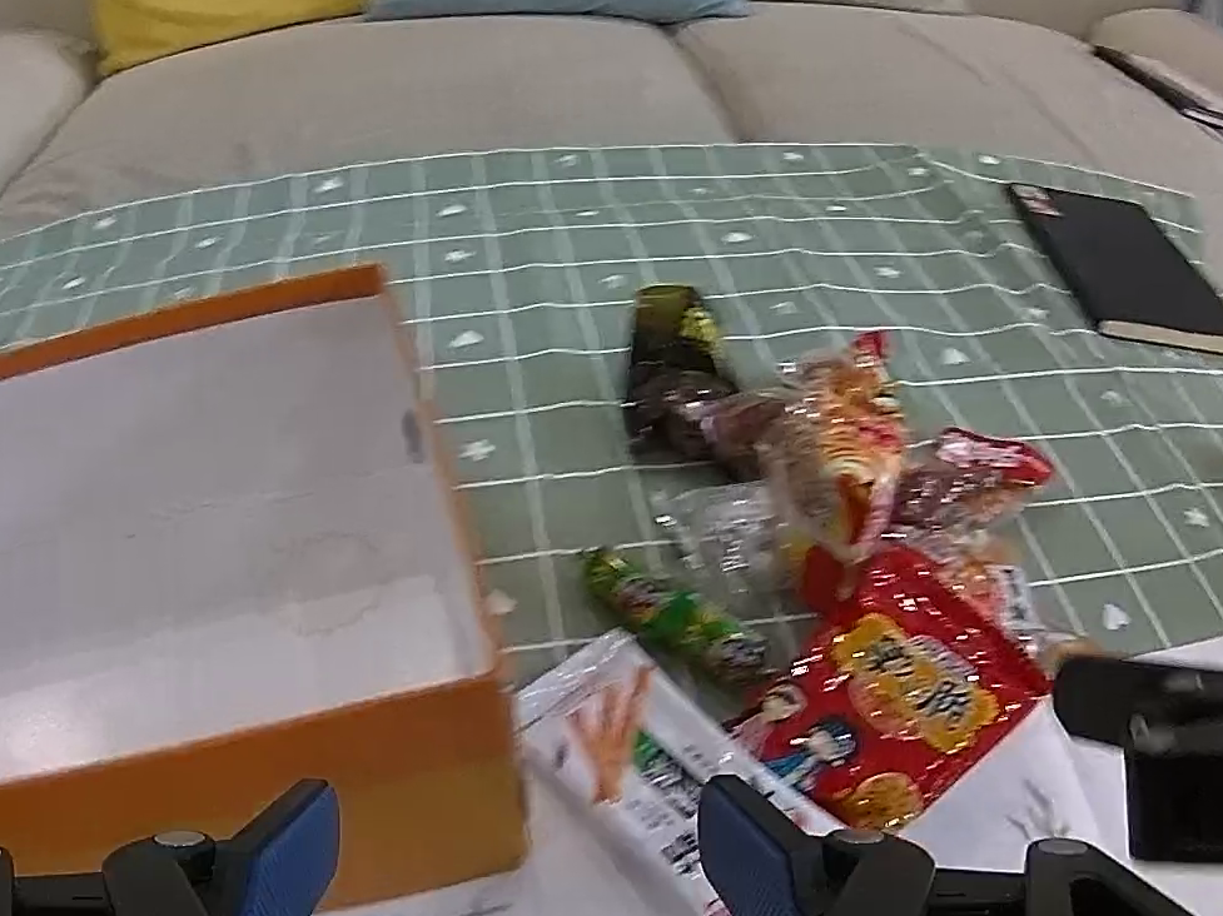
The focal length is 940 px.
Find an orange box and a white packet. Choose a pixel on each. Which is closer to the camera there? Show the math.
Orange box: pixel (78, 593), depth ≈ 40.1 cm
White packet: pixel (607, 723), depth ≈ 33.5 cm
Depths: 33.5 < 40.1
Closer: white packet
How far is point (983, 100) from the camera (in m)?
0.765
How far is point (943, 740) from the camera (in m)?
0.300
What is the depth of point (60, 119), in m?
0.919
